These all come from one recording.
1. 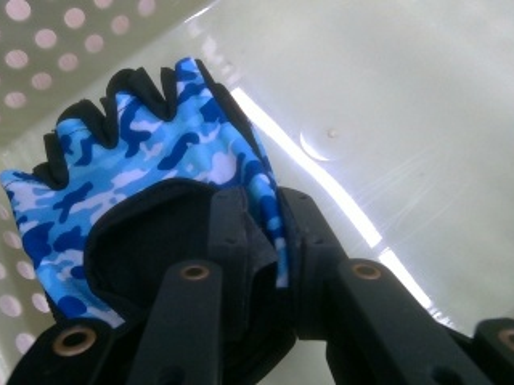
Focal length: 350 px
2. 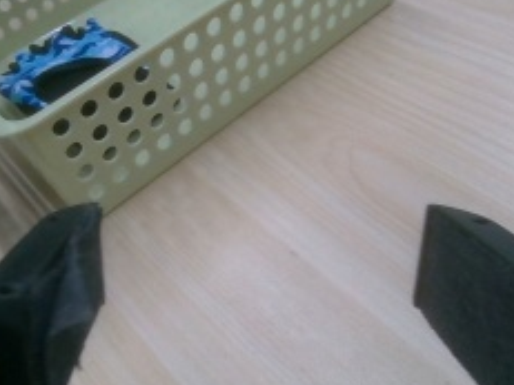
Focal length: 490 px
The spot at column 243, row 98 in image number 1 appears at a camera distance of 17 centimetres.
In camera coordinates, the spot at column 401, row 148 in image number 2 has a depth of 27 centimetres.
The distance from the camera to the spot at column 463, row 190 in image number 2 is 25 centimetres.
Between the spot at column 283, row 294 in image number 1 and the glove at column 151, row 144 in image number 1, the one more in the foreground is the spot at column 283, row 294 in image number 1.
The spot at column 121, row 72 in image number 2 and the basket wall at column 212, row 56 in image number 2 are 6 centimetres apart.
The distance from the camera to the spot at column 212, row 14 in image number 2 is 23 centimetres.
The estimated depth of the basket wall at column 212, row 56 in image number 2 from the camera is 25 centimetres.
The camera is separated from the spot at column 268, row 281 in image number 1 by 8 centimetres.
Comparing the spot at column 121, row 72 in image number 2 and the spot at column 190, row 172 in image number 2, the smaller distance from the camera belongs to the spot at column 121, row 72 in image number 2.
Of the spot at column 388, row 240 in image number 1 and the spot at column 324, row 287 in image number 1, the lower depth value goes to the spot at column 324, row 287 in image number 1.
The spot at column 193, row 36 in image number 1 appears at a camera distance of 18 centimetres.
